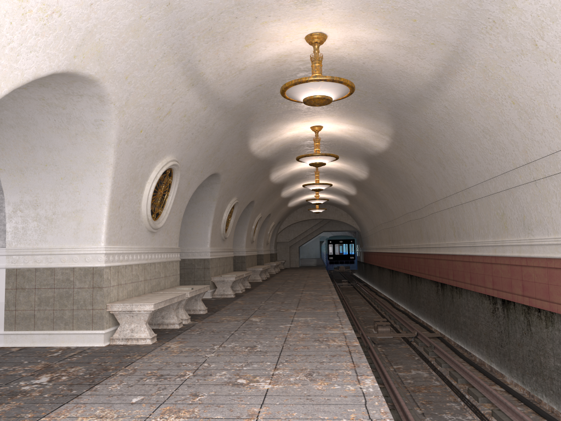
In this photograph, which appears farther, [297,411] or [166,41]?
[166,41]

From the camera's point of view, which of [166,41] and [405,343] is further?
[405,343]

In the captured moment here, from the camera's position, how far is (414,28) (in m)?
5.88

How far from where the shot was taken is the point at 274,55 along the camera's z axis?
6987 mm

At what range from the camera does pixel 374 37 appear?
6.44 meters

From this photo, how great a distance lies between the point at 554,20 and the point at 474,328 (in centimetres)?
668

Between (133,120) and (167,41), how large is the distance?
1.13 meters

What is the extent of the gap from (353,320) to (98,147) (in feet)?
32.7

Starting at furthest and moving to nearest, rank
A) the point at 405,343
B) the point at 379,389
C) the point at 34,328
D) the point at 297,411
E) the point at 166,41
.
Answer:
1. the point at 405,343
2. the point at 34,328
3. the point at 166,41
4. the point at 379,389
5. the point at 297,411

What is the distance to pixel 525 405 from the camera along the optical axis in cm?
656

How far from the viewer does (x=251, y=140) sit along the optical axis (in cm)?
1071

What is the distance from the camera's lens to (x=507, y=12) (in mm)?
4705

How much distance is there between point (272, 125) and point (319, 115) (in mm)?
1041

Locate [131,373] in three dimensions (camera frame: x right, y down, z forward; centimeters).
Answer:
(-141, 154, 458)

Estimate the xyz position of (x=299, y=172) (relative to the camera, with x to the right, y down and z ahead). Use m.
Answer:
(0.68, -1.37, 17.48)

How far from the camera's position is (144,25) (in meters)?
4.80

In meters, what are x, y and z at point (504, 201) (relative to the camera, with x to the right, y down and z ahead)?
(3.40, -0.14, 7.35)

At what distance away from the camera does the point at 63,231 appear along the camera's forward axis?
6.14 metres

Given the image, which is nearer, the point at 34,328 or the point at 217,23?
the point at 217,23

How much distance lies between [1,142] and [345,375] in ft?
15.7

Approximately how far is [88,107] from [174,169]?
2610 millimetres

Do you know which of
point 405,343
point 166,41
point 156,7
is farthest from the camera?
point 405,343

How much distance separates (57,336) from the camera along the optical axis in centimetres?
603
